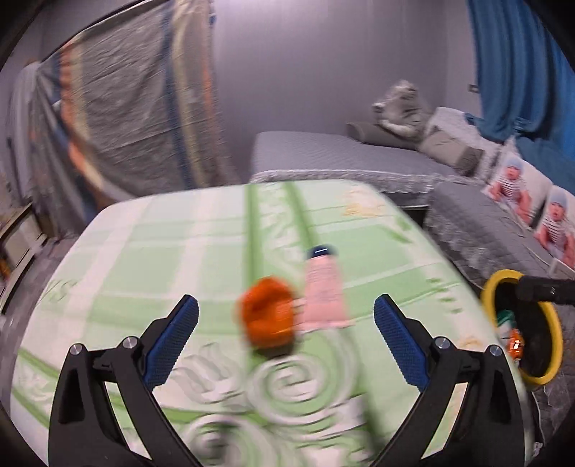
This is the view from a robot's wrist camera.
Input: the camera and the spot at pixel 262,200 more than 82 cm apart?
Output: Nope.
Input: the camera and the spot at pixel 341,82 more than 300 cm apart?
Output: Nope.
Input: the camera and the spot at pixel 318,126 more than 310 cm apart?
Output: Nope.
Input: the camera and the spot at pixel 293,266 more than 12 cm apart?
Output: Yep.
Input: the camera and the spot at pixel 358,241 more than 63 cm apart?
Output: Nope.
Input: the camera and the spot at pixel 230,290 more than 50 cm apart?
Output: Nope.
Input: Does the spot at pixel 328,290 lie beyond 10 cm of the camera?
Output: Yep.
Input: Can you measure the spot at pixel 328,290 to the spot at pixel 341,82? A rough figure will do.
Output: 186 cm.
